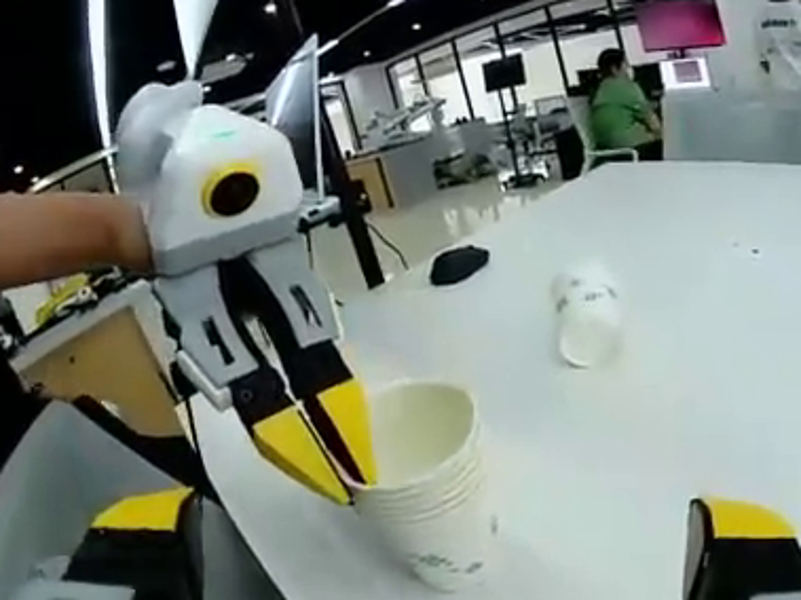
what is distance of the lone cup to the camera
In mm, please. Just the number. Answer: 362
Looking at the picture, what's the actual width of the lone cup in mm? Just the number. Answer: 56
